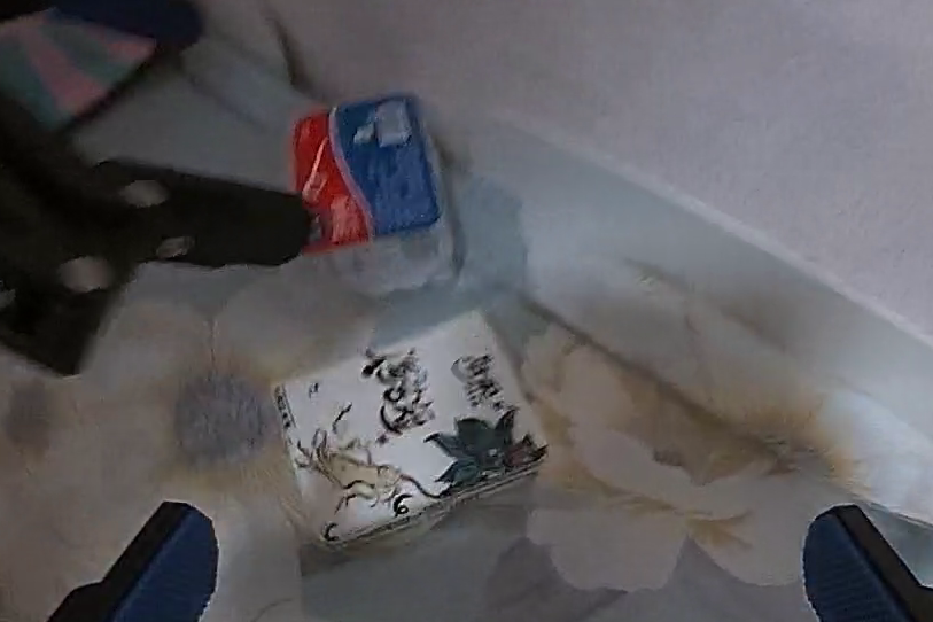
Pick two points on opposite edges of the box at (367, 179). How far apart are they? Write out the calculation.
Actual size ~ 6.3 cm
Endpoints: (351, 103), (391, 292)
Apparent size = sqrt((391 - 351)**2 + (292 - 103)**2) = 193 px
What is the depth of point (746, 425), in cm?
18.6
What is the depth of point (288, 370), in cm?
20.7
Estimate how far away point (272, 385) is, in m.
0.20
